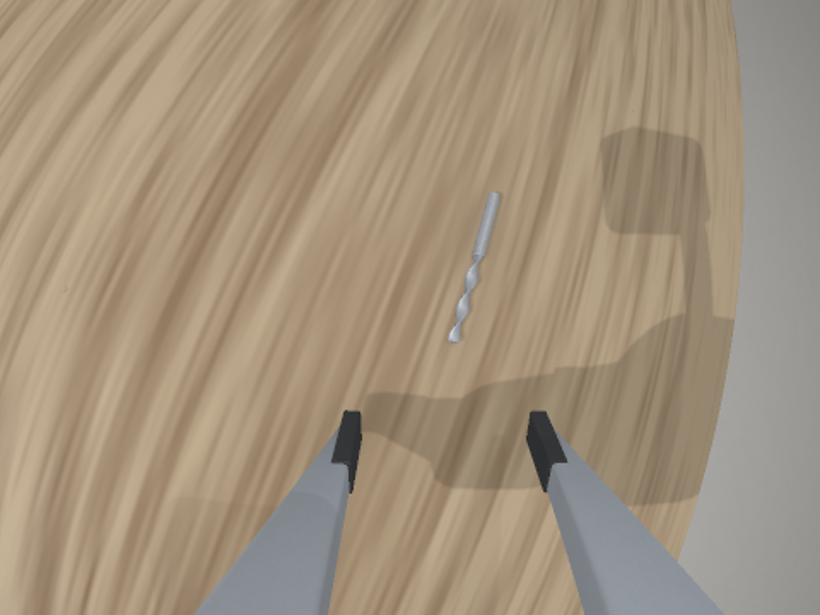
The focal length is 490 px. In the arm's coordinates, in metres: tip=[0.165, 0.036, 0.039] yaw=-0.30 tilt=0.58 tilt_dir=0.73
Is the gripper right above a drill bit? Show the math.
Drill bit: at (474, 267)
Going straight down, the gripper lands at: (426, 422)
Offset right in the image ≈ 0.015 m
Offset up in the image ≈ 0.053 m
Image right, in the arm's axes = (cos(yaw), sin(yaw)) = (cos(-0.30), sin(-0.30)) = (0.955, -0.296)
Image up, in the arm's axes = (-sin(yaw), cos(yaw)) = (0.296, 0.955)
Move = offset right × image right + offset up × image up = 0.015 × (0.955, -0.296) + 0.053 × (0.296, 0.955) = (0.030, 0.046) m
New position = tip + move = (0.165, 0.036) + (0.030, 0.046) = (0.195, 0.082) m
Length of the move = √(0.030² + 0.046²) = 0.055 m
Lined up (within 0.02 m)? 0.055 ≥ 0.02, so no
